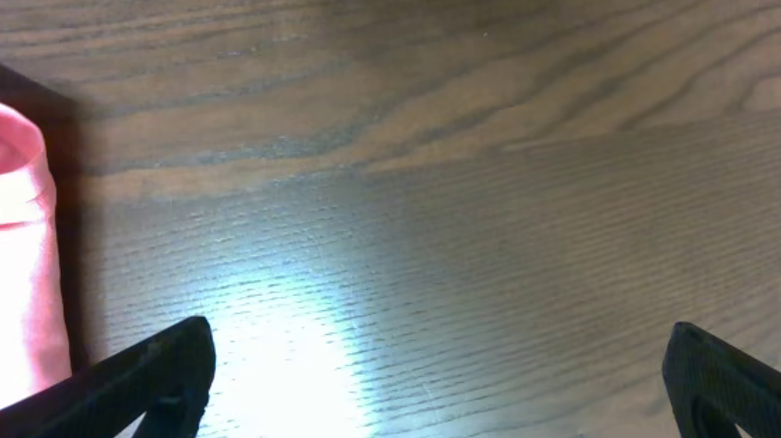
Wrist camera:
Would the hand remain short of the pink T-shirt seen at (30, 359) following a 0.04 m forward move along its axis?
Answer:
yes
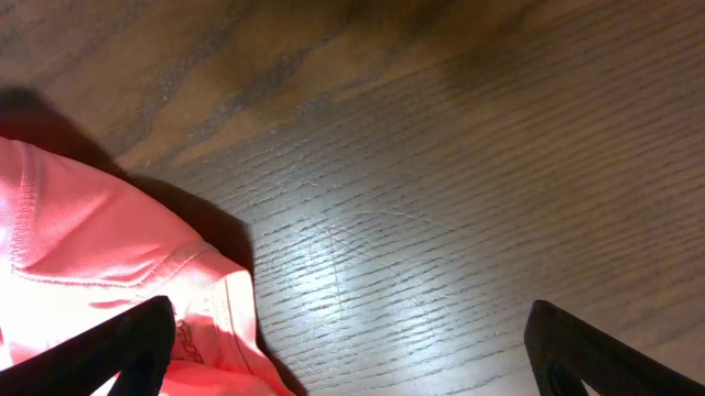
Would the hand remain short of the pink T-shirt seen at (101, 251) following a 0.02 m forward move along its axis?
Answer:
yes
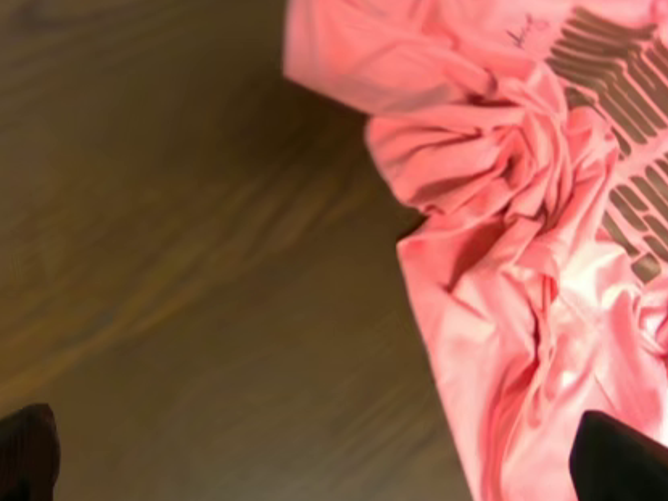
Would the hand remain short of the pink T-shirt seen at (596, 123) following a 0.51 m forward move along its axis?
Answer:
no
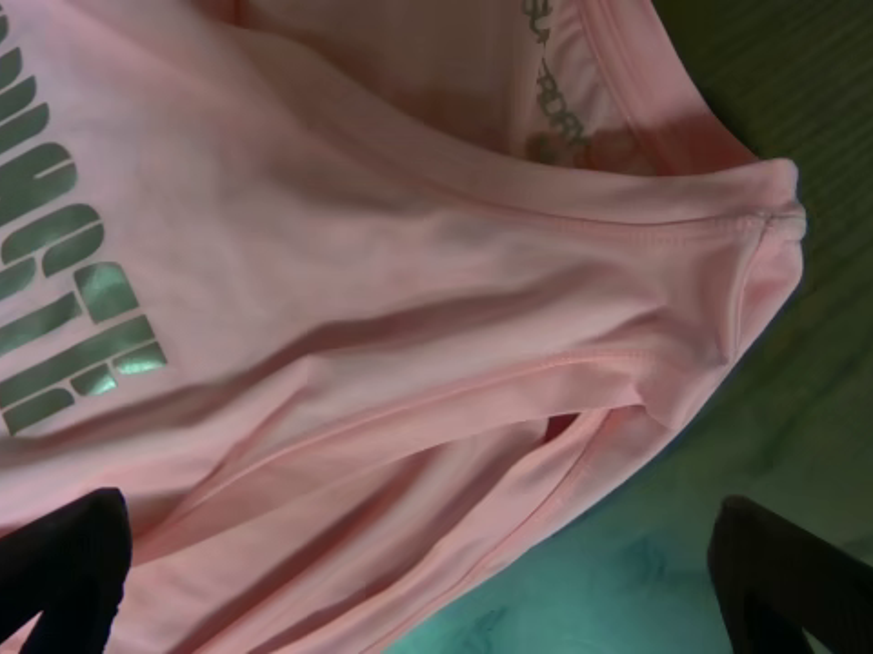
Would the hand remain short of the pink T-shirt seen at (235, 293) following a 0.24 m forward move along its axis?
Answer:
no
